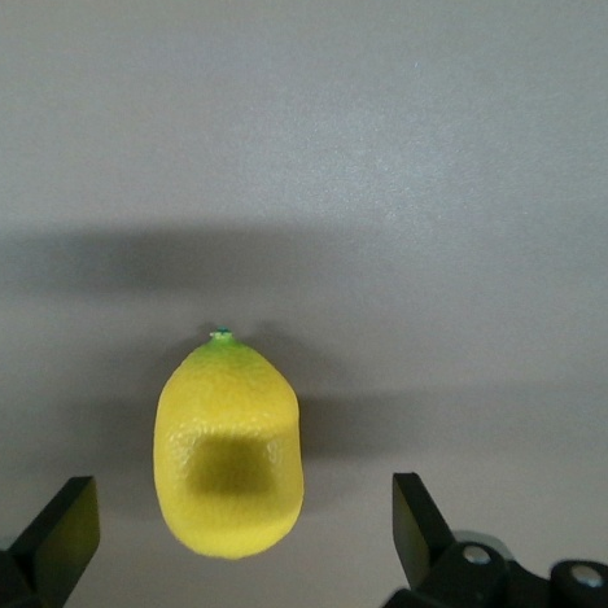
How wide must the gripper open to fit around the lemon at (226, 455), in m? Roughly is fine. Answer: 0.05 metres, roughly.
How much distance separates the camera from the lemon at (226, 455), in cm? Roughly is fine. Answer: I'd estimate 18 centimetres.
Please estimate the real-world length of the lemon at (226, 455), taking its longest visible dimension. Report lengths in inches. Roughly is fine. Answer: Probably 3 inches.
